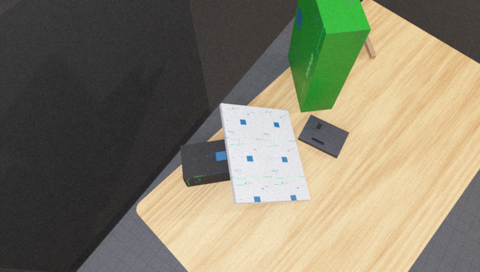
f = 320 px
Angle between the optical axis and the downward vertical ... 25 degrees
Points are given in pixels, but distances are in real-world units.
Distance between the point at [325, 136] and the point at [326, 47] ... 16.9 cm
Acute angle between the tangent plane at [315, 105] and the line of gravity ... 0 degrees
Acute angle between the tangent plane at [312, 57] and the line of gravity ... 0 degrees
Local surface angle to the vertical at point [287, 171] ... 64 degrees
